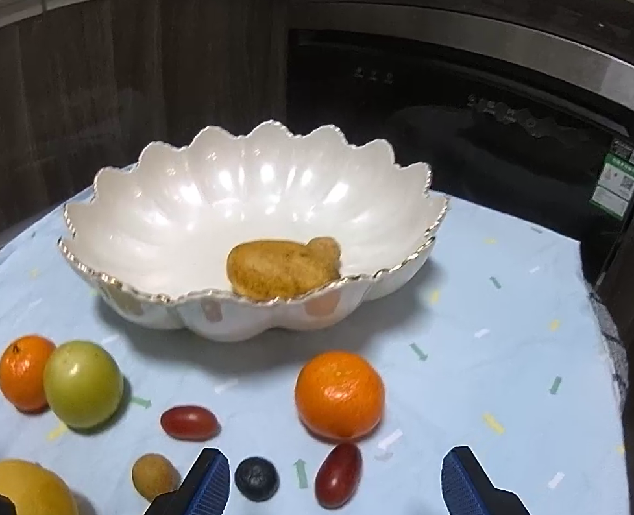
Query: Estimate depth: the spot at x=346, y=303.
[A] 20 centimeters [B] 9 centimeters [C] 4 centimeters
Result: [A]
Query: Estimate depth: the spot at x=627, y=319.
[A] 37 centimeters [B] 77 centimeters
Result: [A]
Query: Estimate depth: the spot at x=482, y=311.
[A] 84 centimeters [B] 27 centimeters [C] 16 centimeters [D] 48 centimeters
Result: [B]
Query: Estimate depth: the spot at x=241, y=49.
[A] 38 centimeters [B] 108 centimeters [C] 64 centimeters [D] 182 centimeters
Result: [C]
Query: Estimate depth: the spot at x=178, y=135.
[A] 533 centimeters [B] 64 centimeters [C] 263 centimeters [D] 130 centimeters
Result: [B]
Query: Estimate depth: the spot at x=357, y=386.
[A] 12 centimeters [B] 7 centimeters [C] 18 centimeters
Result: [C]
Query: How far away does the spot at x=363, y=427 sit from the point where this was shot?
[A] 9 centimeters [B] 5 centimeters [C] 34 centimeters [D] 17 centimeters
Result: [D]
